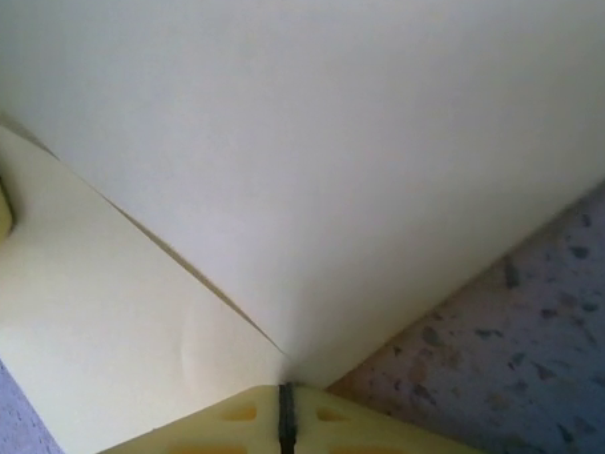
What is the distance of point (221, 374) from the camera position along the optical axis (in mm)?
105

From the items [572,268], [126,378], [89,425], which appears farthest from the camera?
[89,425]

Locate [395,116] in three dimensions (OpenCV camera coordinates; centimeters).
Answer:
(1.3, -1.5, 7.1)

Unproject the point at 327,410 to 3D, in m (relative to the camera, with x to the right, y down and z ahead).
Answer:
(0.004, 0.028, 0.080)

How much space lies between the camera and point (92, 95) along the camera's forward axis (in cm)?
11.2

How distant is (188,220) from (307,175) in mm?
30

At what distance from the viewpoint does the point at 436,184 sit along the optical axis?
0.07 metres

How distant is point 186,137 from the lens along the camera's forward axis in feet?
0.32

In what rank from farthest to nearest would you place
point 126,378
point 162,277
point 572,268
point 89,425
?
1. point 89,425
2. point 126,378
3. point 162,277
4. point 572,268

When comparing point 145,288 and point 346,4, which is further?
point 145,288

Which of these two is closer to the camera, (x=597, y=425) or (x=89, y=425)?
(x=597, y=425)

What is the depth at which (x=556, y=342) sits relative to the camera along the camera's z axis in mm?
67

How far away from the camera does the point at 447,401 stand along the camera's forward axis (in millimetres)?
78

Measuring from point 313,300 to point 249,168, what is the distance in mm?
25

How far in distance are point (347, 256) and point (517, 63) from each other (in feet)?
0.12

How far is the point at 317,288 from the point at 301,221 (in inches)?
0.45

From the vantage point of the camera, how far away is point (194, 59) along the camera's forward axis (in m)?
0.09

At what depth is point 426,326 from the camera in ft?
0.26

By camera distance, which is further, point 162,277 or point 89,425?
point 89,425

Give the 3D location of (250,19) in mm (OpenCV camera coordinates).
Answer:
(-8, -33, 83)

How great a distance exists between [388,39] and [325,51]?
0.40 inches

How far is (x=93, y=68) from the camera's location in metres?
0.11

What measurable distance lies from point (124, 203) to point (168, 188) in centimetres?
1.6
